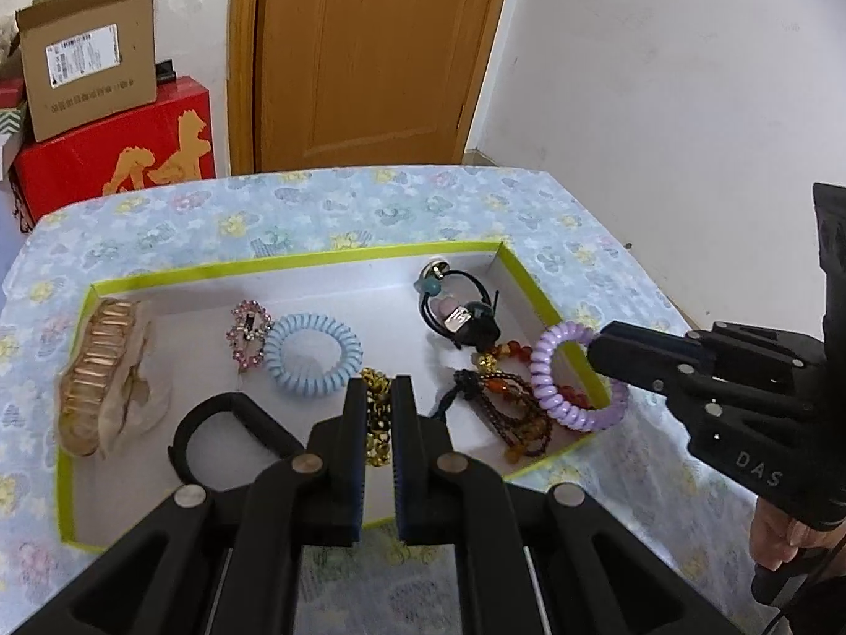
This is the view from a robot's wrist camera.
Measured in 3D, the distance from the blue floral cloth at (376, 603) to the small pink brooch at (253, 321) is 0.16 m.
The photo places the blue floral cloth at (376, 603) at a depth of 0.12 m.
The true width of the small pink brooch at (253, 321) is 0.02 m.
The distance between the camera and the small pink brooch at (253, 321) comes out to 0.21 m.
